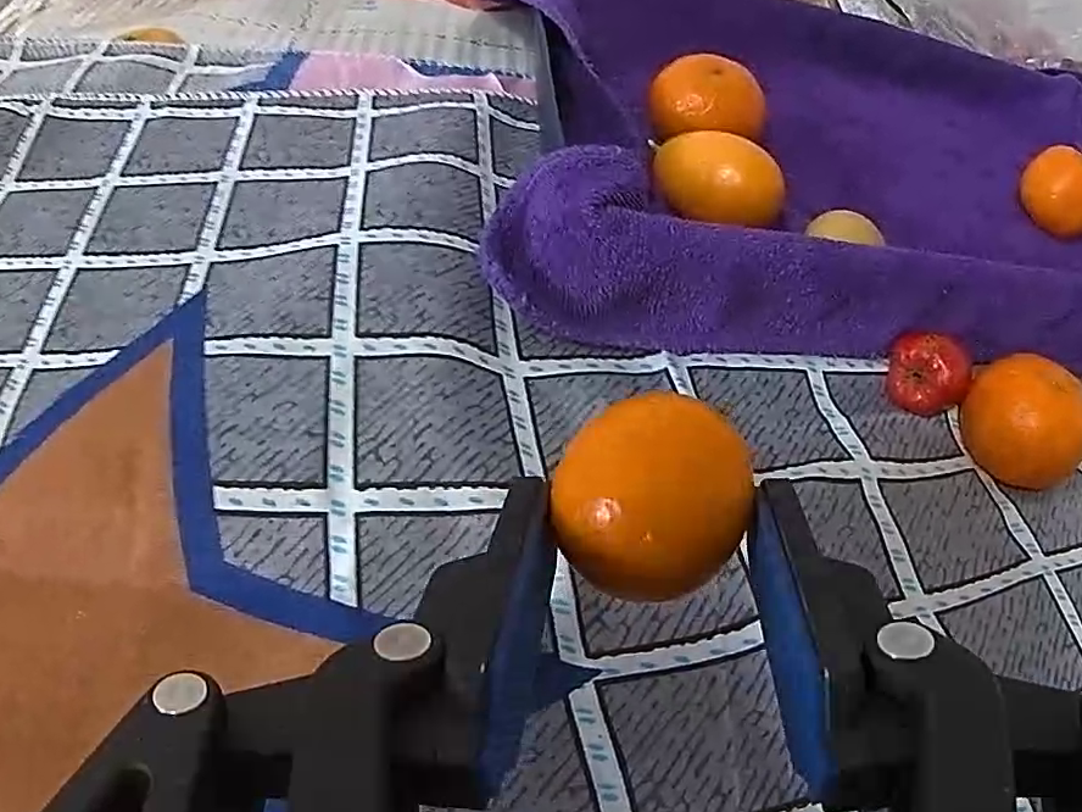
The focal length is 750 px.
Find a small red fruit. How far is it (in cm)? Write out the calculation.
Position in the image: (930, 373)
Endpoints: (922, 415), (936, 333)
Size in pixels = sqrt((936 - 922)**2 + (415 - 333)**2) = 83 px
True size ~ 2.3 cm
Depth = focal length * true size / size in pixels = 750 * 2.3 / 83 = 20.8 cm
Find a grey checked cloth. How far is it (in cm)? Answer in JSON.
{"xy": [43, 224], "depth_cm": 16.5}
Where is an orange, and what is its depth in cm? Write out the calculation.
Position in the image: (652, 494)
Endpoints: (586, 578), (718, 414)
Size in pixels = sqrt((718 - 586)**2 + (578 - 414)**2) = 211 px
True size ~ 3.2 cm
Depth = focal length * true size / size in pixels = 750 * 3.2 / 211 = 11.4 cm
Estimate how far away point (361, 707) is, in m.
0.06
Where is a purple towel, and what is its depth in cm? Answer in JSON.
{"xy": [909, 131], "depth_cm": 33.9}
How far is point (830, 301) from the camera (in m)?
0.19
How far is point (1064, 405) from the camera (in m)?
0.18
